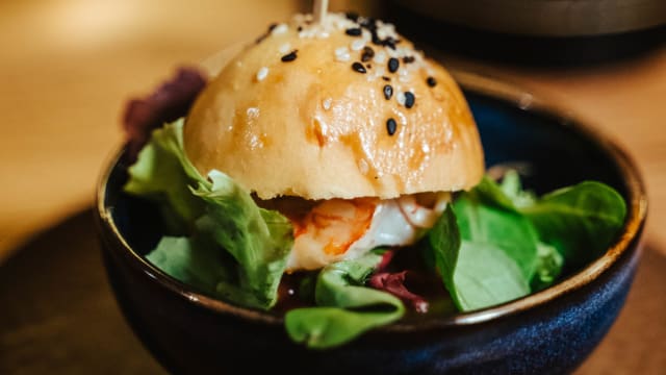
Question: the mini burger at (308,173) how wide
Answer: 0.078 m

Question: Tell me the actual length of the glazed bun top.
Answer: 0.062 m

